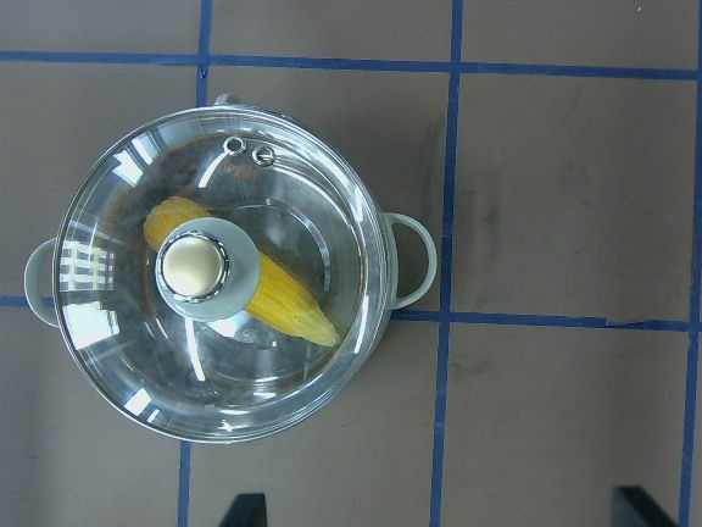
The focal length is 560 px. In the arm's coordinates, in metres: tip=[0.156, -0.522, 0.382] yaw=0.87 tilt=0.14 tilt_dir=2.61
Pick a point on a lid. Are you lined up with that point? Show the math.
Lid: at (163, 332)
Going straight down, the gripper lands at: (416, 369)
Gap right in the image ≈ -0.213 m
Gap up in the image ≈ 0.041 m
Image right, in the arm's axes = (cos(yaw), sin(yaw)) = (cos(0.87), sin(0.87)) = (0.645, 0.764)
Image up, in the arm's axes = (-sin(yaw), cos(yaw)) = (-0.764, 0.645)
Move = gap right × image right + gap up × image up = -0.213 × (0.645, 0.764) + 0.041 × (-0.764, 0.645) = (-0.169, -0.136) m
Goal = tip + move = (0.156, -0.522) + (-0.169, -0.136) = (-0.013, -0.658) m
Length of the move = √((-0.169)² + (-0.136)²) = 0.217 m
Lined up (within 0.02 m)? 0.217 ≥ 0.02, so no
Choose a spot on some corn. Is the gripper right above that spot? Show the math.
Corn: at (283, 304)
Going straight down, the gripper lands at: (416, 369)
Gap right in the image ≈ -0.108 m
Gap up in the image ≈ 0.063 m
Image right, in the arm's axes = (cos(yaw), sin(yaw)) = (cos(0.87), sin(0.87)) = (0.645, 0.764)
Image up, in the arm's axes = (-sin(yaw), cos(yaw)) = (-0.764, 0.645)
Move = gap right × image right + gap up × image up = -0.108 × (0.645, 0.764) + 0.063 × (-0.764, 0.645) = (-0.118, -0.042) m
Goal = tip + move = (0.156, -0.522) + (-0.118, -0.042) = (0.038, -0.564) m
Length of the move = √((-0.118)² + (-0.042)²) = 0.125 m
Lined up (within 0.02 m)? 0.125 ≥ 0.02, so no
